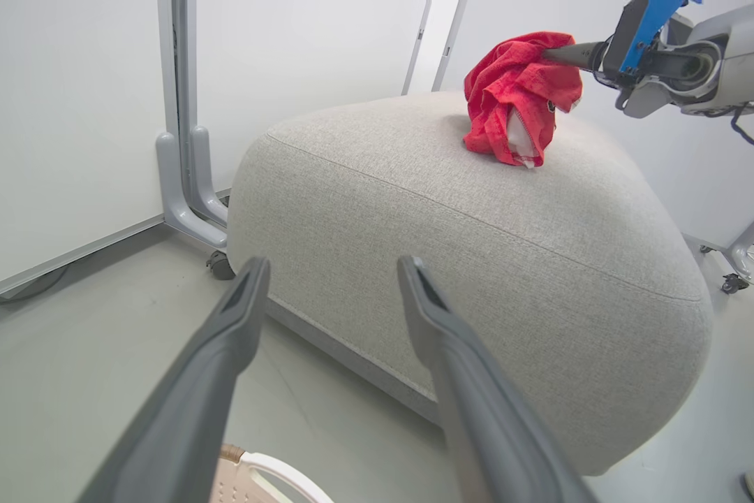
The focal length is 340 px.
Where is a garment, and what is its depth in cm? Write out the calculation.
Position in the image: (519, 86)
Edge pixels: (522, 164), (523, 35)
Size in the image = √((523 − 522)² + (164 − 35)²) = 129 px
Real size ≈ 14.1 cm
Distance = focal length × real size / size in the image = 340 × 14.1 / 129 = 37.2 cm
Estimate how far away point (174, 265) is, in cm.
68.5
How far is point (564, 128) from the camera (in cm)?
62.0
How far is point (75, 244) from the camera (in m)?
0.553
